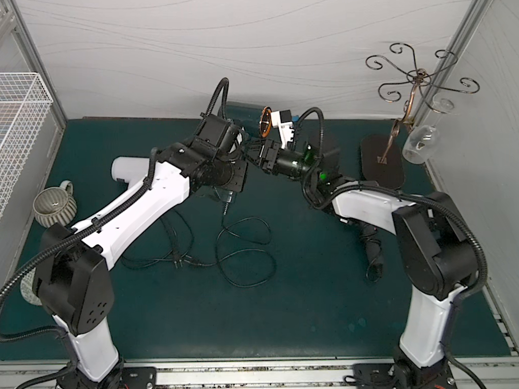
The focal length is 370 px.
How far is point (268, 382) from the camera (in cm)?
76.3
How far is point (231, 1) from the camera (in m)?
0.952
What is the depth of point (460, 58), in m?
1.060
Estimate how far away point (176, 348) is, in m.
0.811
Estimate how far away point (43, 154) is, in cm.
116.9
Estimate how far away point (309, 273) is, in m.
0.908
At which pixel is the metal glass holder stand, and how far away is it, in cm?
(422, 83), 88.5 cm
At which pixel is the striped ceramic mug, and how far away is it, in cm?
(53, 207), 101.9 cm
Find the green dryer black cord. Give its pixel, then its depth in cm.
(217, 248), 94.6 cm
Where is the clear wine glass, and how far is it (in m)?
(420, 141), 0.880 m
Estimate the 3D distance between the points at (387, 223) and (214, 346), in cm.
46.4
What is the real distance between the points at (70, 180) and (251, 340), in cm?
62.8
